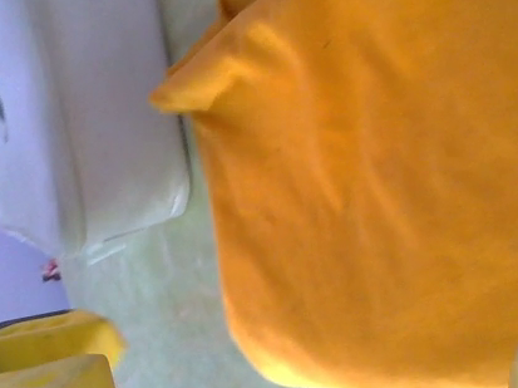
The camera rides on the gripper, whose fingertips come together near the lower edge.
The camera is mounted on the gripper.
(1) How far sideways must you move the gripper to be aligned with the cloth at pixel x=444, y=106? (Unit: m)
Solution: 0.049 metres right
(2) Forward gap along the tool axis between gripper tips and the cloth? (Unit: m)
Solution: 0.099 metres
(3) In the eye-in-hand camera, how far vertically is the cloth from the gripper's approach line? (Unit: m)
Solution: 0.024 metres up
